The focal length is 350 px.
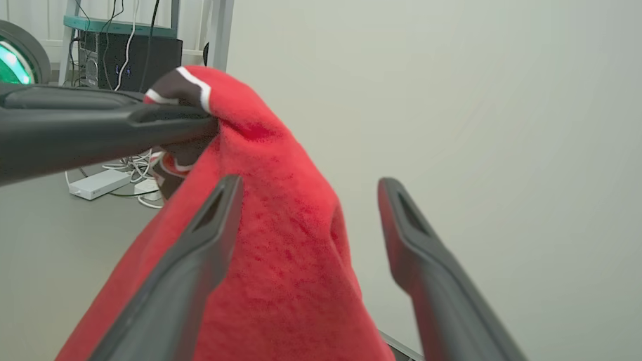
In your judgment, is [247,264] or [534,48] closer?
[247,264]

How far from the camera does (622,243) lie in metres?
0.51

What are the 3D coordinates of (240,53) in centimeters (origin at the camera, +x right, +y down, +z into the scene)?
(-19.3, -30.3, 80.3)

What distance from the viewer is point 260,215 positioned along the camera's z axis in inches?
4.45

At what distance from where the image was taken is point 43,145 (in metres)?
0.10

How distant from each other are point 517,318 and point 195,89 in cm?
69.8

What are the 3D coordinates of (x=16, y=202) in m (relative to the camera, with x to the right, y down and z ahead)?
(-0.978, 0.072, 1.053)

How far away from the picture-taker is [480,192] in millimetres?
602

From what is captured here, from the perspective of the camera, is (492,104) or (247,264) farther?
(492,104)

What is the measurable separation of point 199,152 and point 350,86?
590mm

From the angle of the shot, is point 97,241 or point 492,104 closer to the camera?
point 492,104

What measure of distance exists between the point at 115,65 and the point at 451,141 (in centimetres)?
175.1

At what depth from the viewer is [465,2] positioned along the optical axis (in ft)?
1.78

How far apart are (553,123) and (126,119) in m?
0.59

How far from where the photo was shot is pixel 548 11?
49.1 centimetres

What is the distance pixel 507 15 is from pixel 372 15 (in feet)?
0.74

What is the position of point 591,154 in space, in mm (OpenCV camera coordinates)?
(401, -39, 508)

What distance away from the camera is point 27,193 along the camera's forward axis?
43.45 inches

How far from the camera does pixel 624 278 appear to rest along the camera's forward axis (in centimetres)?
52.3

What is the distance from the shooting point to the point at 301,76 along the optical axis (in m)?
0.73

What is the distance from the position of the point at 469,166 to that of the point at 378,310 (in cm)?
37.6

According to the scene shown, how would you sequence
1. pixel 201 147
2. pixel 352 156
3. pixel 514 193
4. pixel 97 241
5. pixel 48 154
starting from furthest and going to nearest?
pixel 97 241 → pixel 352 156 → pixel 514 193 → pixel 201 147 → pixel 48 154

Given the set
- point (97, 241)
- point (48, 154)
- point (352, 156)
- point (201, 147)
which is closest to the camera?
point (48, 154)
